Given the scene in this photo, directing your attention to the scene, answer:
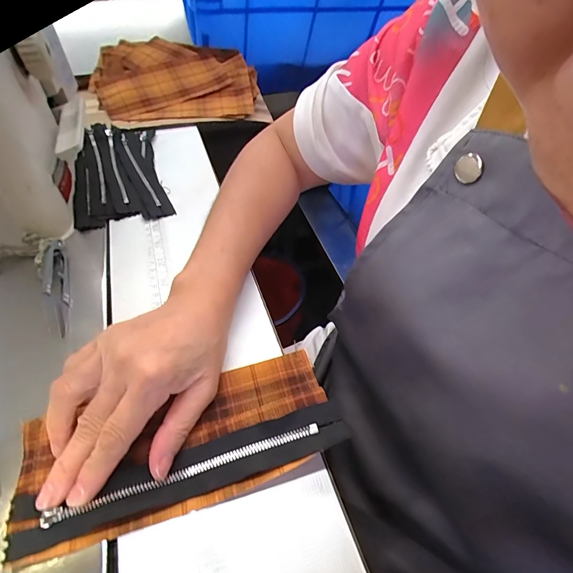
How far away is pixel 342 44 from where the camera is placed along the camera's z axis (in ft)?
2.17

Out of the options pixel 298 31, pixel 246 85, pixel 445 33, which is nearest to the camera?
pixel 445 33

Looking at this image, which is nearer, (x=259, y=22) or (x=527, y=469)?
(x=527, y=469)

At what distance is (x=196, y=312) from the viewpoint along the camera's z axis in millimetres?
247

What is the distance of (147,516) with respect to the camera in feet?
0.65

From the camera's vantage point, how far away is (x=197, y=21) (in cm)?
57.1

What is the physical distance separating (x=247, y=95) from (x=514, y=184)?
1.539 feet

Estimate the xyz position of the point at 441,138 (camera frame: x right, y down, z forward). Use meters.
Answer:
(0.095, -0.091, 0.220)

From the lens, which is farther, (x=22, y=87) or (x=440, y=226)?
(x=22, y=87)

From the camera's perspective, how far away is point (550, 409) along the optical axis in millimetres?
154

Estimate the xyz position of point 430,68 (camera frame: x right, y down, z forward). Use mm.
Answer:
(86, -131, 216)

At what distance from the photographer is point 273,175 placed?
1.099 feet

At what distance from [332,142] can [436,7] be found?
11.5 cm

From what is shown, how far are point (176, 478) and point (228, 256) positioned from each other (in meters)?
0.15

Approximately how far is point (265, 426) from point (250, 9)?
2.060ft

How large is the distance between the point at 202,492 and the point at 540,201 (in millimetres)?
230

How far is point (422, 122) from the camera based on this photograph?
0.752 ft

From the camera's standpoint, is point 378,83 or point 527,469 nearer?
point 527,469

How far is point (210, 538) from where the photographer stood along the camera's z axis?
0.19m

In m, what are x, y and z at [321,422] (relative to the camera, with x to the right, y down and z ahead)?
(0.021, 0.082, 0.217)

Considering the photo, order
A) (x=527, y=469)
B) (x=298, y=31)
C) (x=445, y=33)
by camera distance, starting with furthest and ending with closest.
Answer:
1. (x=298, y=31)
2. (x=445, y=33)
3. (x=527, y=469)

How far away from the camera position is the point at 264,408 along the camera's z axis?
0.22 metres

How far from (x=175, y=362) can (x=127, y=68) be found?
0.55 metres
